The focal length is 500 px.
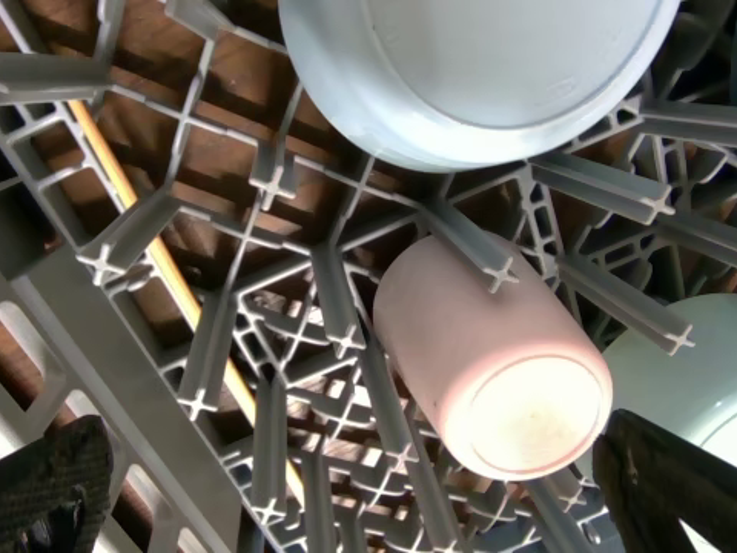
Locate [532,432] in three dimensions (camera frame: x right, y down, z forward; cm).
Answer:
(5.2, 5.0, 16.1)

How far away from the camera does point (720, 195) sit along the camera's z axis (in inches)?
9.70

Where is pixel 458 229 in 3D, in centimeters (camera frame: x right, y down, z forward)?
(3.3, -1.8, 18.8)

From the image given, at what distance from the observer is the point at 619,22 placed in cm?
13.2

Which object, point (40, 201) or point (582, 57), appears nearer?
point (582, 57)

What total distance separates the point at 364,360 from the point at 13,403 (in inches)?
5.37

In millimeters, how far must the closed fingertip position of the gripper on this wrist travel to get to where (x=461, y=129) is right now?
90

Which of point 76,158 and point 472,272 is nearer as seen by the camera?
point 472,272

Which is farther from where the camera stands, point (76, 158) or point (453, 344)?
point (76, 158)

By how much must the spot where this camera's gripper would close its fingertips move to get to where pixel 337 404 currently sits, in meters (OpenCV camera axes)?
(-0.012, 0.031, 0.160)

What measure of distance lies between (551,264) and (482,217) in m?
0.042

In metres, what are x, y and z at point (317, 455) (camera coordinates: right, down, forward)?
(-0.028, 0.097, 0.271)

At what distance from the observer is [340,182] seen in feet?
0.757

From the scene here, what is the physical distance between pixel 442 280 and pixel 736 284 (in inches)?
7.18

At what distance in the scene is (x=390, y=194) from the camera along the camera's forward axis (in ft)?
0.718

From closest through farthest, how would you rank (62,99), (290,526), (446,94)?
(446,94) → (62,99) → (290,526)

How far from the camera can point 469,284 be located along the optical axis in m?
0.177

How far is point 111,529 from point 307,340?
0.106 meters

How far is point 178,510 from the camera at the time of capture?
0.210 metres

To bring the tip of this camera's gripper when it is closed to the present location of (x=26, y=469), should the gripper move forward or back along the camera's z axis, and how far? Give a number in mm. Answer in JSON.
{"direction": "back", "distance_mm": 24}

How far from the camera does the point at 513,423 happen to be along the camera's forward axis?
0.520 ft

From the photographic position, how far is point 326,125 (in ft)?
0.719

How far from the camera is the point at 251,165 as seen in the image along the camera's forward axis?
22.4 cm

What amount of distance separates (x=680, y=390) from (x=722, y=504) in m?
0.158

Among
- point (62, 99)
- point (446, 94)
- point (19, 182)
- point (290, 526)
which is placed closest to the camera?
point (446, 94)

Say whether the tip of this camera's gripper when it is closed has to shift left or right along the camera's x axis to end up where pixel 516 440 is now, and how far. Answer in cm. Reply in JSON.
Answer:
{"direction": "right", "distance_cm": 5.2}

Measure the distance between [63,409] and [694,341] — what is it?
0.252 metres
